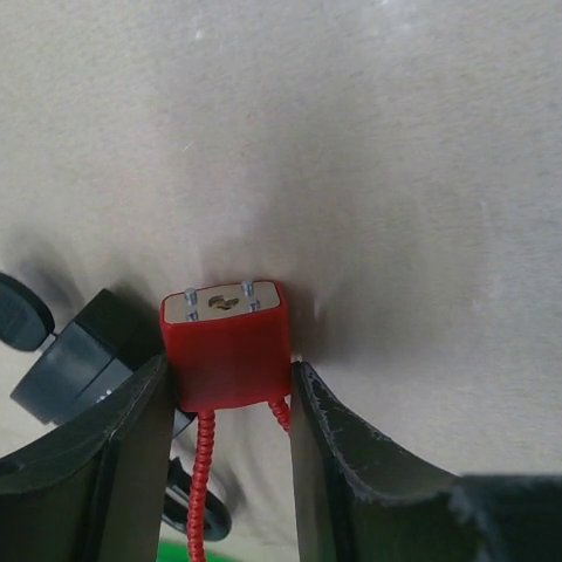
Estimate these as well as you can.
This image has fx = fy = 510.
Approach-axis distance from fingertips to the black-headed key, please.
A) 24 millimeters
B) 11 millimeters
A
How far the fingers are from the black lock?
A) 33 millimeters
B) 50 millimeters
B
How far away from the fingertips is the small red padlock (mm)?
18 millimeters.
